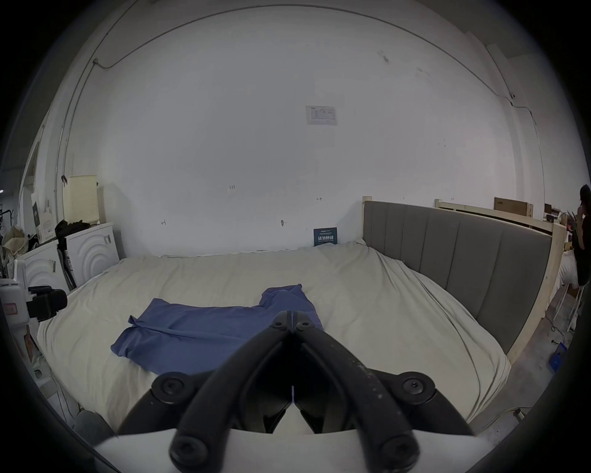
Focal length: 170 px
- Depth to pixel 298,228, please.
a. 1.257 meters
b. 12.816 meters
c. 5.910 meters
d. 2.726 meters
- a. 1.257 meters
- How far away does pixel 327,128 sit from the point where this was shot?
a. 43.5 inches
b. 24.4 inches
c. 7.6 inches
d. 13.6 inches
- a. 43.5 inches
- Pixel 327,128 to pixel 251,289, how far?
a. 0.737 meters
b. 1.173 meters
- b. 1.173 meters
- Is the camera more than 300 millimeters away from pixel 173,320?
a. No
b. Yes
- b. Yes
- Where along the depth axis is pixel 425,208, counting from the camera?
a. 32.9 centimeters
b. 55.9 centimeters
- b. 55.9 centimeters
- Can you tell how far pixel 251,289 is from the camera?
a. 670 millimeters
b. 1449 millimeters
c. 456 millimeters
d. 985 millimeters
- a. 670 millimeters
